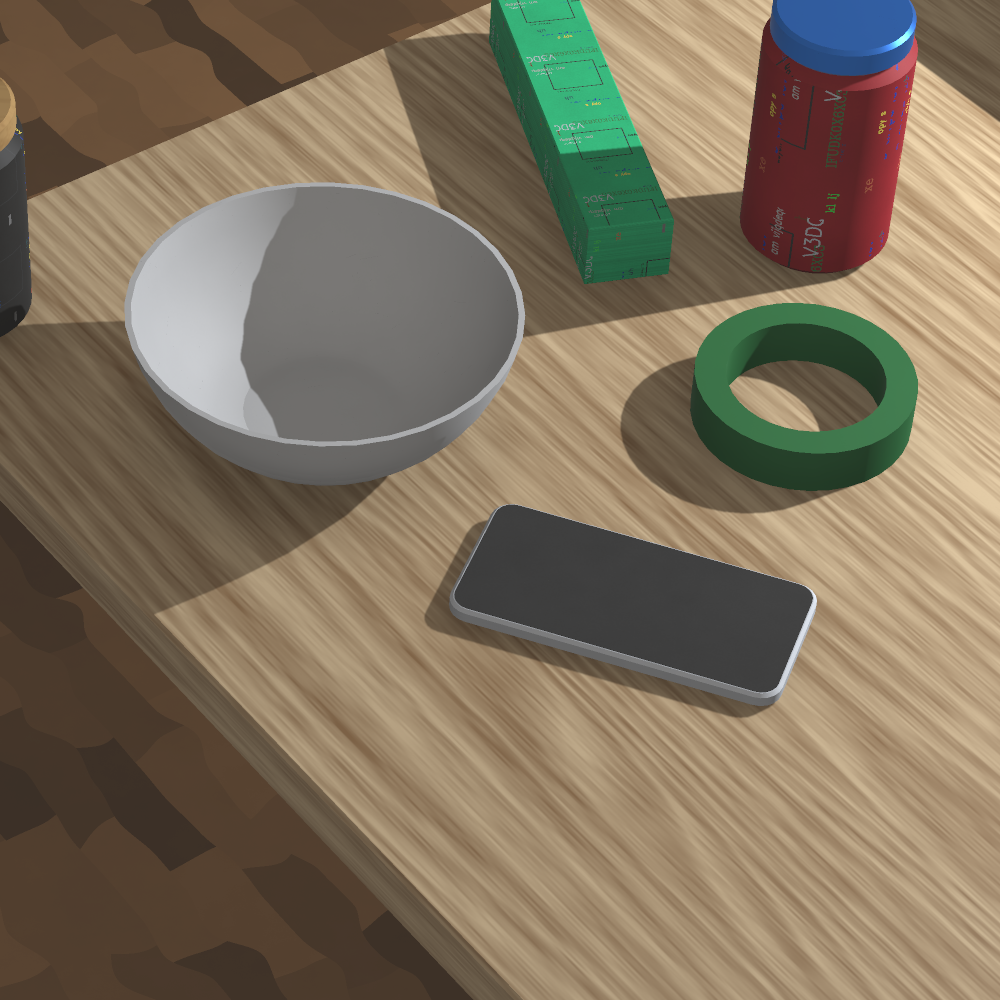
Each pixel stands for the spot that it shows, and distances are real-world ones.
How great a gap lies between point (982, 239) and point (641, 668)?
358 millimetres

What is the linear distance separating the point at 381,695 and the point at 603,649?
10.0 cm

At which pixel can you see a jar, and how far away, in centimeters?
(828, 131), 172.4 centimeters

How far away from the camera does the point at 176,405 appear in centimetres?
160.9

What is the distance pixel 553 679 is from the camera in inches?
62.44

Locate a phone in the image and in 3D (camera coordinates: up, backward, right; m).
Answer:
(634, 604), at (-0.047, -1.610, 0.060)

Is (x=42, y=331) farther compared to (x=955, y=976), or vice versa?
(x=42, y=331)

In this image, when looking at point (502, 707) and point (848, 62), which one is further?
point (848, 62)

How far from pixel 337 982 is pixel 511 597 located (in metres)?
0.764

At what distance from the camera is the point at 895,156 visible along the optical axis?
5.762ft

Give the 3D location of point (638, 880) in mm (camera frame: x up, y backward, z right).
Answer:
(-159, -1506, 58)

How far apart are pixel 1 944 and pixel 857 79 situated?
927mm

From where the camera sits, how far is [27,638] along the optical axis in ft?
8.270

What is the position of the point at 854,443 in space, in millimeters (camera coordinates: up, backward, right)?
(26, -1670, 164)

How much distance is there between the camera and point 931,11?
6.416 ft

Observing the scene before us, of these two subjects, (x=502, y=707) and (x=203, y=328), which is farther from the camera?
(x=203, y=328)

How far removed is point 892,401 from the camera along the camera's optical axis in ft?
5.551

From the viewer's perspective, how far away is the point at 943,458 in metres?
1.701

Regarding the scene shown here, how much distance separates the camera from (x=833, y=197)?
5.746 feet
